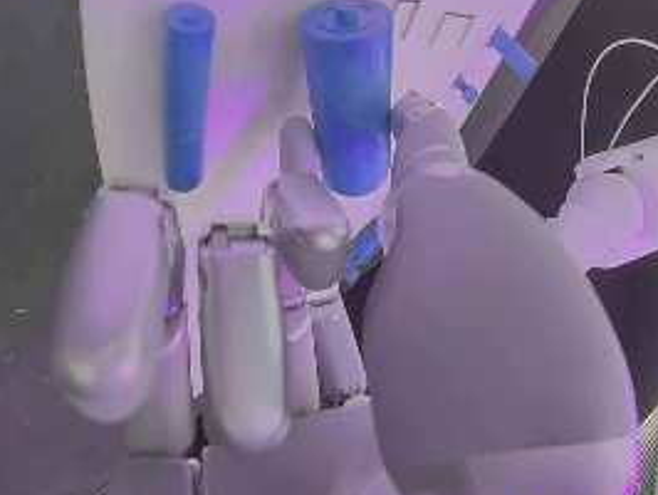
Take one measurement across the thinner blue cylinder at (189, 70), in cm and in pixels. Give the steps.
Real span ≈ 4.9 cm
Edge pixels: (189, 3), (189, 191)
Apparent span = 191 - 3 = 188 px
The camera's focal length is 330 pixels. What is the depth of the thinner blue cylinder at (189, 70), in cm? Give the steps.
Depth = focal length × real span / apparent span = 330 × 4.9 / 188 = 8.6 cm
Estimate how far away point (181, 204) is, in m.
0.129
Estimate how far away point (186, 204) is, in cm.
13.1
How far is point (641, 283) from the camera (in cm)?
79.1
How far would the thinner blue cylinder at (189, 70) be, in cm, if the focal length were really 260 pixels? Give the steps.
Depth = focal length × real span / apparent span = 260 × 4.9 / 188 = 6.8 cm
